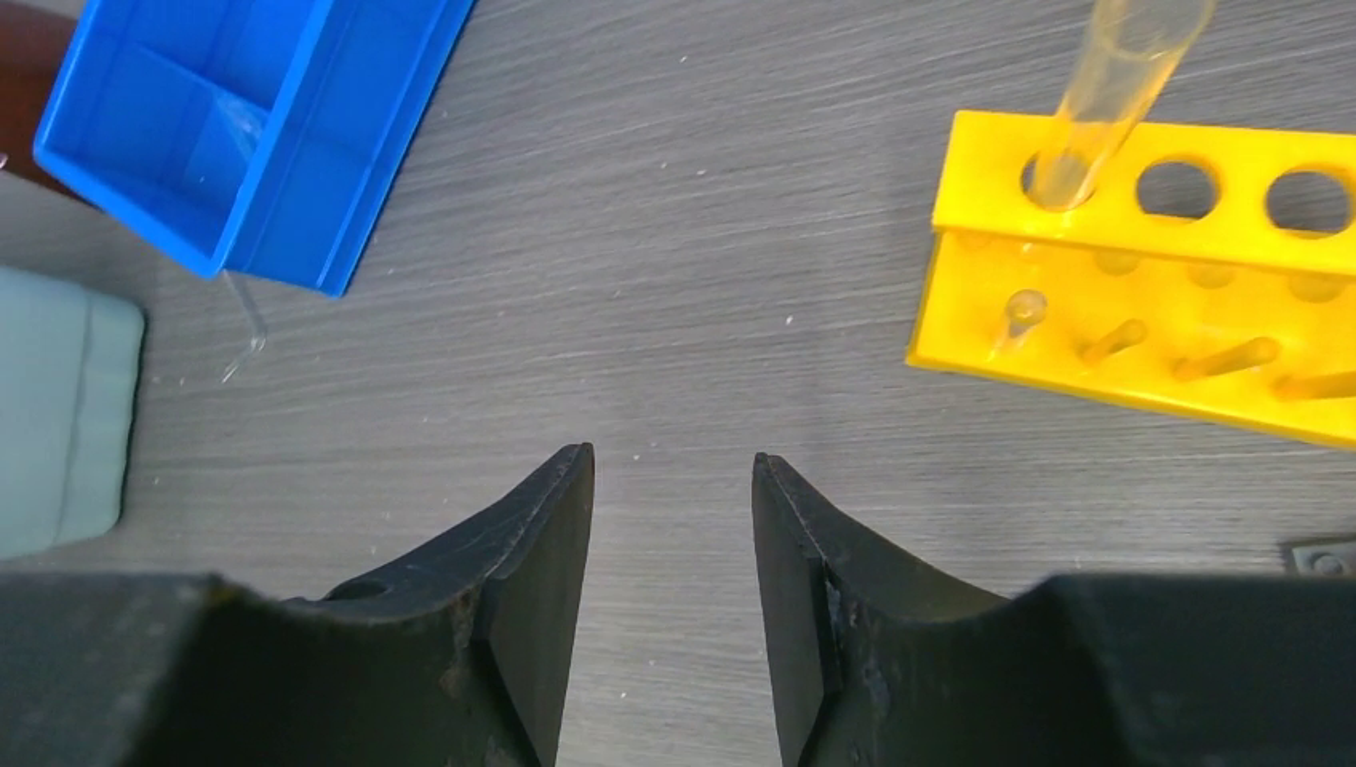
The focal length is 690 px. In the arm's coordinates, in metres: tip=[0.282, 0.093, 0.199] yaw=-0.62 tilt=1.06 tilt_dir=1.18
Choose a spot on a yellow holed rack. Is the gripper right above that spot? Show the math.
Yellow holed rack: pixel (1193, 318)
Spot straight below the gripper: (826, 470)
Offset right in the image ≈ 0.144 m
Offset up in the image ≈ 0.057 m
Image right, in the arm's axes = (cos(yaw), sin(yaw)) = (cos(-0.62), sin(-0.62)) = (0.814, -0.581)
Image up, in the arm's axes = (-sin(yaw), cos(yaw)) = (0.581, 0.814)
Move = offset right × image right + offset up × image up = 0.144 × (0.814, -0.581) + 0.057 × (0.581, 0.814) = (0.150, -0.037) m
Goal = tip + move = (0.282, 0.093) + (0.150, -0.037) = (0.432, 0.056) m
Distance to move = √(0.150² + (-0.037)²) = 0.154 m
Lined up (within 0.02 m)? 0.154 ≥ 0.02, so no
